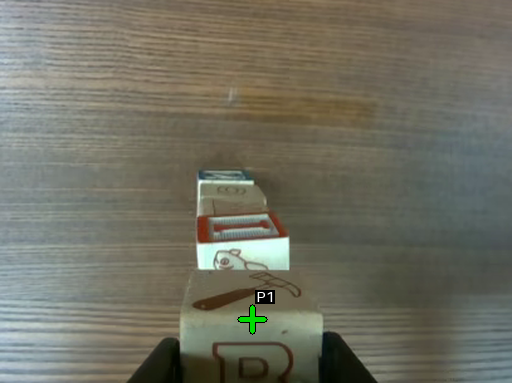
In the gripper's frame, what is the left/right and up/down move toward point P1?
right: 1 mm, up: 13 mm
